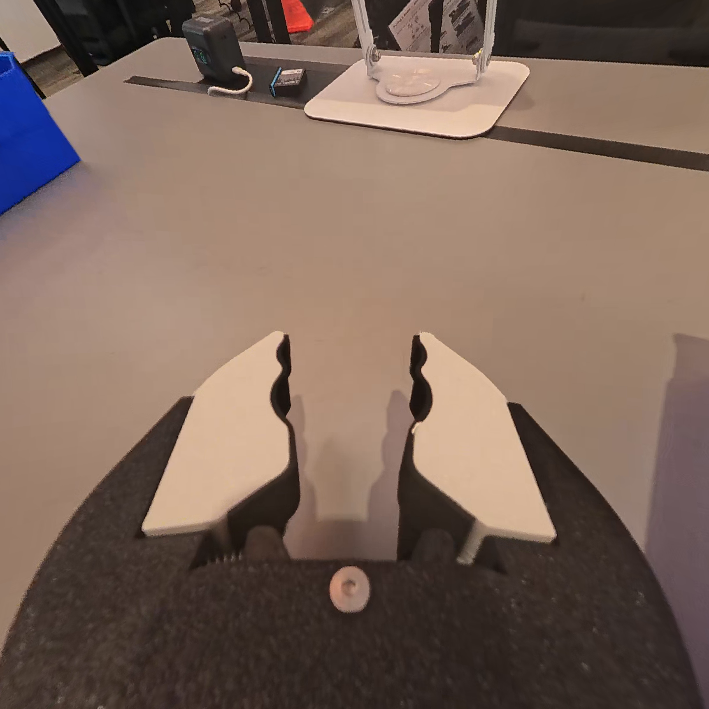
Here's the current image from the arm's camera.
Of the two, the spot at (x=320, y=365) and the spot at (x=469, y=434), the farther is the spot at (x=320, y=365).
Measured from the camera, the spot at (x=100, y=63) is 187 cm away.
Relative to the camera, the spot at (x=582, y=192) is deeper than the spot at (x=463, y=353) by 6 cm.
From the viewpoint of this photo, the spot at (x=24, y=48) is 343 cm away.
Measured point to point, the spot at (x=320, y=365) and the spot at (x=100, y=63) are 271 cm apart.
